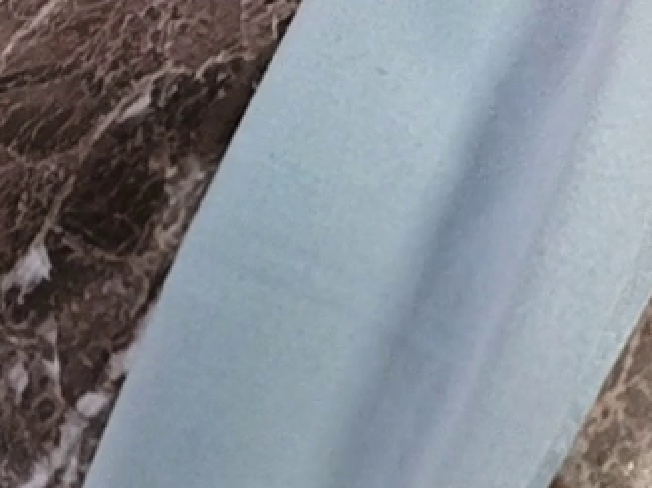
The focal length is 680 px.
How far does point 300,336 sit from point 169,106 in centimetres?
4.2

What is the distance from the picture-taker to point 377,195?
96 millimetres

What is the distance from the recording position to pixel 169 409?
0.329ft

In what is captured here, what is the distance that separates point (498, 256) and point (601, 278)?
0.049ft

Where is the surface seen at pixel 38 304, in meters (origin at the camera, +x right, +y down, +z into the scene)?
(-0.049, 0.009, 0.108)

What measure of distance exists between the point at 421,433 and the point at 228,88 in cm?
5.9

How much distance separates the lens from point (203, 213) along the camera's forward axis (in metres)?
0.102

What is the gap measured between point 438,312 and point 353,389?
16 mm

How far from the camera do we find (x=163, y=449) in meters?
0.100

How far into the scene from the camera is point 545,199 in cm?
9.0

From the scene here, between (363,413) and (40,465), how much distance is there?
0.190 feet

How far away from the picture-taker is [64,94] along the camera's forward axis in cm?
10.9

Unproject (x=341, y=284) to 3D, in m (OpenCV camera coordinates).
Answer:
(0.002, 0.006, 0.096)

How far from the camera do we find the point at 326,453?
0.311 feet

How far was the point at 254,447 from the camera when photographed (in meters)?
0.097

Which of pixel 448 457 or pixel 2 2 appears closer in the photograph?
pixel 448 457

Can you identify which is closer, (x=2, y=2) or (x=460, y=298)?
(x=460, y=298)

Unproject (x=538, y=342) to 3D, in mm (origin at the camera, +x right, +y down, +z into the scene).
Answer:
(29, 13, 90)

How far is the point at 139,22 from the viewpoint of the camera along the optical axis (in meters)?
0.107

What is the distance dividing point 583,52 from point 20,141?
9.2 cm
